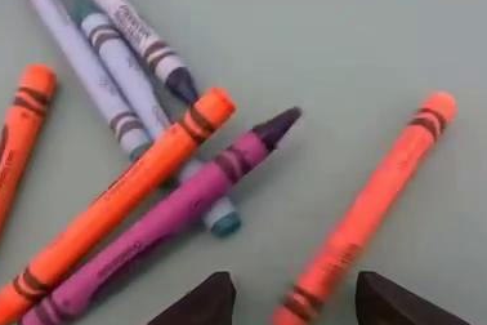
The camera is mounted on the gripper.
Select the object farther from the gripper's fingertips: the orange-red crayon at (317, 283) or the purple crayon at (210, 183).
The purple crayon
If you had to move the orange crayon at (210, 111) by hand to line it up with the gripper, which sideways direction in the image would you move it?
Right
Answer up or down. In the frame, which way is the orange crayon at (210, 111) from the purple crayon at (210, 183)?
Up
